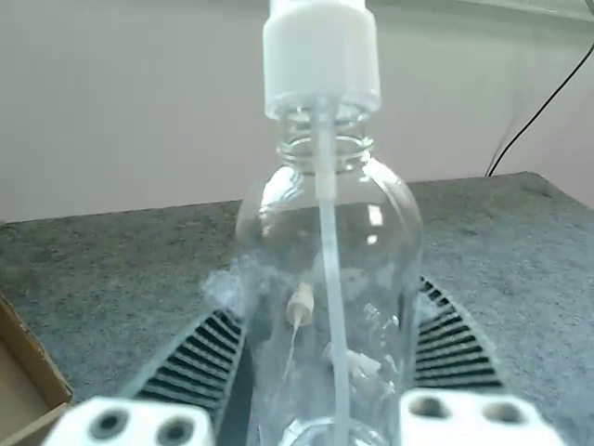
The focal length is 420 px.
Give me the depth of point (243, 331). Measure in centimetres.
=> 11.0
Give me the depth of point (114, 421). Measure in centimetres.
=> 7.7
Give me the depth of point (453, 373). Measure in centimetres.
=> 8.7
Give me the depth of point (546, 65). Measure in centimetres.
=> 60.4
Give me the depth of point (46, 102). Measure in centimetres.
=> 36.1
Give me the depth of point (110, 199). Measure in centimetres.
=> 43.2
